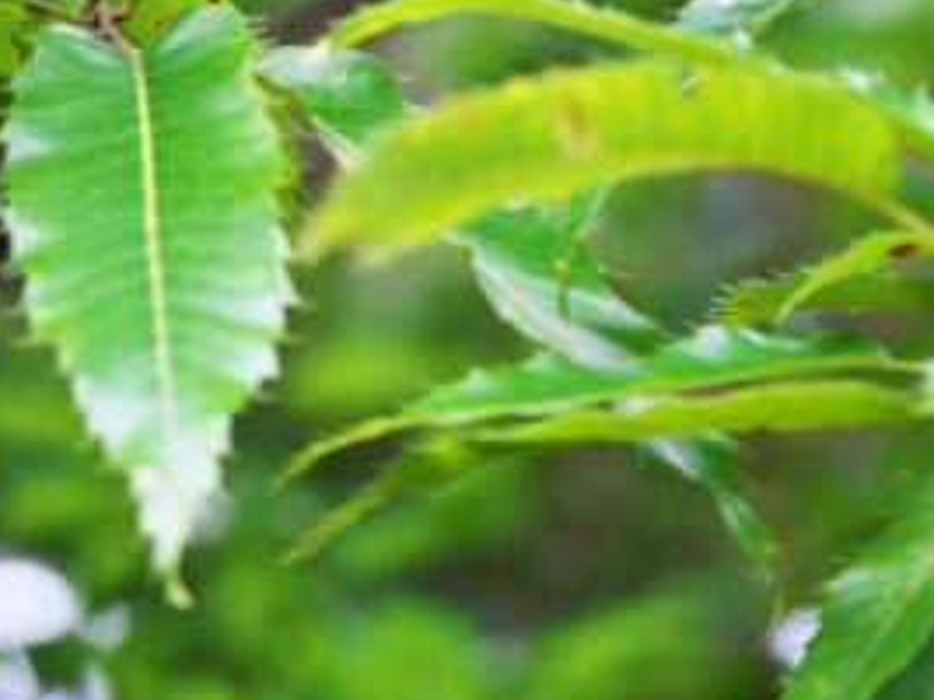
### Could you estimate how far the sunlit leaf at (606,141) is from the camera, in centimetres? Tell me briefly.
45.9 cm from the camera.

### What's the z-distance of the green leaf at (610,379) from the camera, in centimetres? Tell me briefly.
Maybe 50.2 cm.

